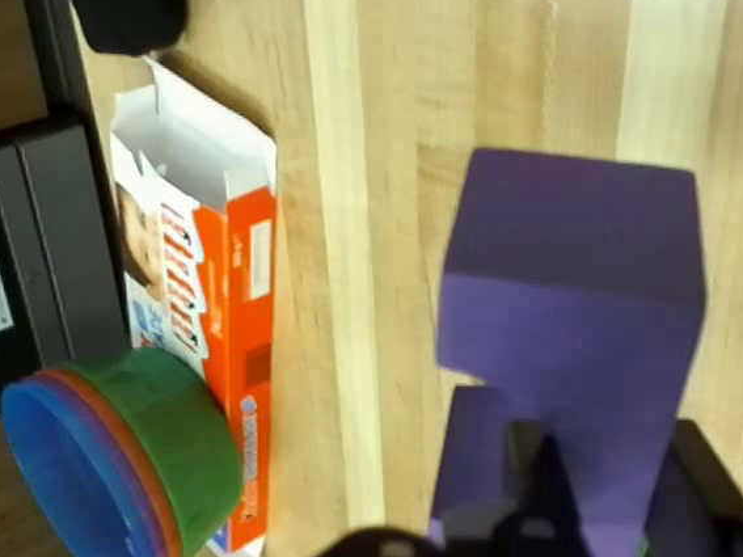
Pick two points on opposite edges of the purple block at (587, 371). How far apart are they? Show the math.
Physical span ≈ 4.0 cm
Edges: (436, 341), (684, 391)
Apparent span = √((684 − 436)² + (391 − 341)²) = 253 px
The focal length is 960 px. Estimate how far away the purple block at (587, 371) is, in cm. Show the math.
Distance from the camera = focal length × physical span ÷ apparent span = 960 × 4.0 ÷ 253 = 15.2 cm
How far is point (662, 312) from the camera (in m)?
0.144
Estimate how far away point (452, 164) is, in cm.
31.9
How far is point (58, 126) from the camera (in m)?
2.616
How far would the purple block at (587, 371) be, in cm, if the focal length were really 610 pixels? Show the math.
Distance from the camera = focal length × physical span ÷ apparent span = 610 × 4.0 ÷ 253 = 9.6 cm
